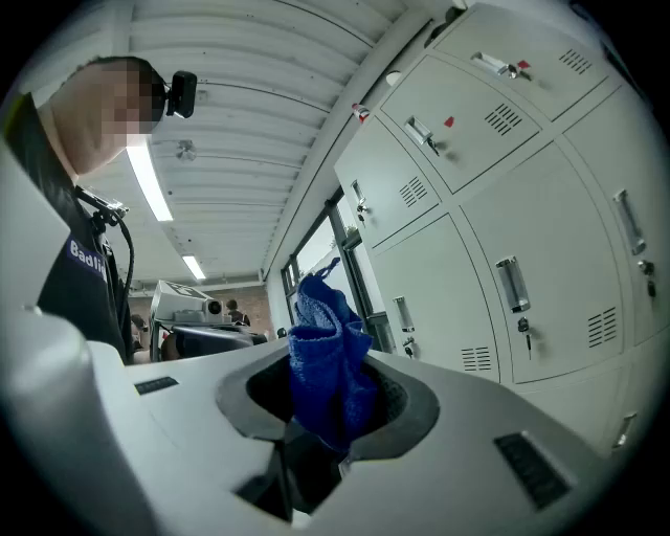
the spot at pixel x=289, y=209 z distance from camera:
218 cm
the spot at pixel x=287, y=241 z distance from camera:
276 cm
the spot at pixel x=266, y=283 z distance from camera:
429 cm
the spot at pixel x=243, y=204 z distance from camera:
194 cm
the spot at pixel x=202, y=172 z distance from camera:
126 cm
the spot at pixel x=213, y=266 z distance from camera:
317 cm
